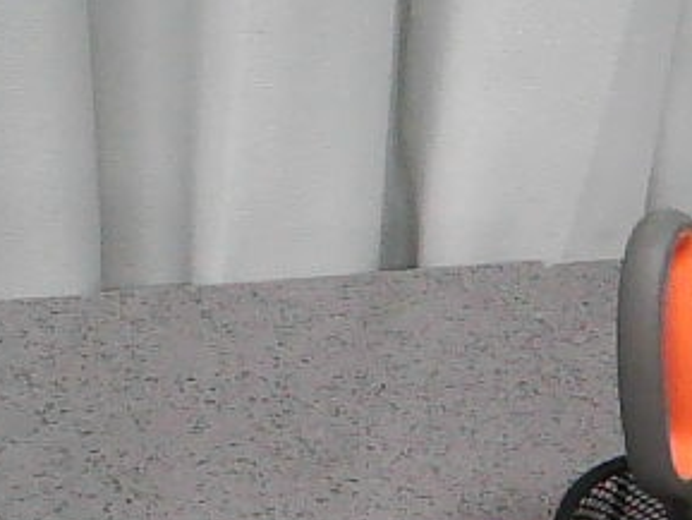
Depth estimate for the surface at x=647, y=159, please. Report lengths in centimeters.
Maybe 59.7 cm.
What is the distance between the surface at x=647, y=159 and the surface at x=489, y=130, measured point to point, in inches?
approx 3.8 in
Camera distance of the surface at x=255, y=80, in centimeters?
The surface at x=255, y=80 sits about 49.8 cm away.
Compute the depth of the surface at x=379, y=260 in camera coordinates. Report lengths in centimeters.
Estimated at 58.8 cm.
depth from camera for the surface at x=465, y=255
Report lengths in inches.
About 23.5 in from the camera.
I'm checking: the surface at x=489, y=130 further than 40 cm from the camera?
Yes.
